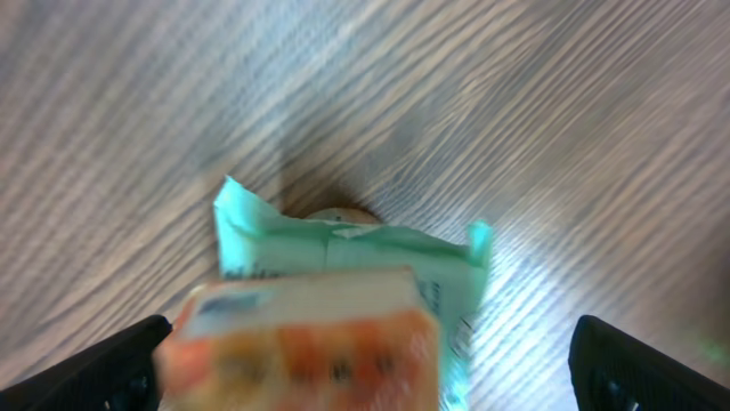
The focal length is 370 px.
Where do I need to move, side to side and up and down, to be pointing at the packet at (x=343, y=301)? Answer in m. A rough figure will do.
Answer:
left 0.00, up 0.02
